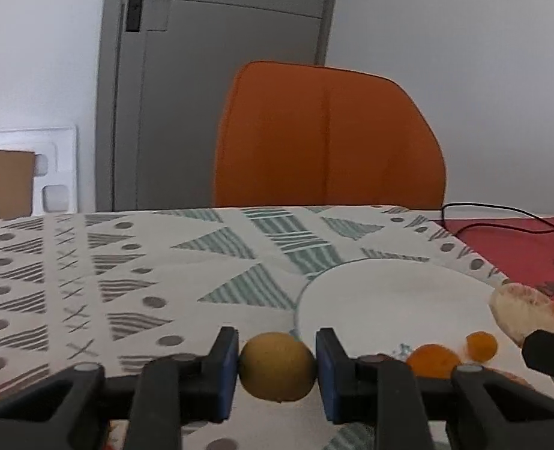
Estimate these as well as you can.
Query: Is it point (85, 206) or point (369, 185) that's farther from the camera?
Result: Looks like point (85, 206).
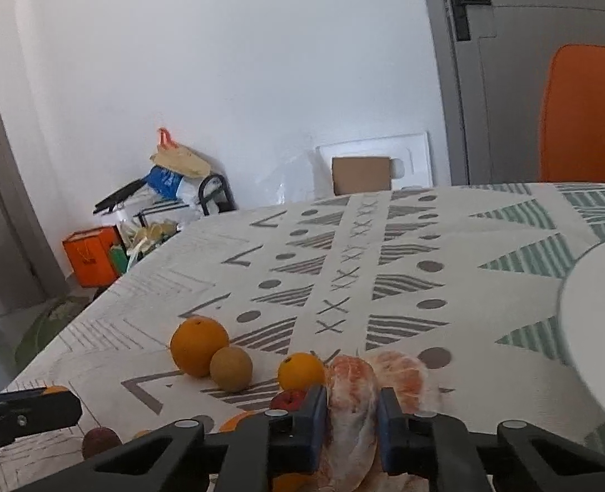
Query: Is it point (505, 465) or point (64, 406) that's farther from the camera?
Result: Looks like point (64, 406).
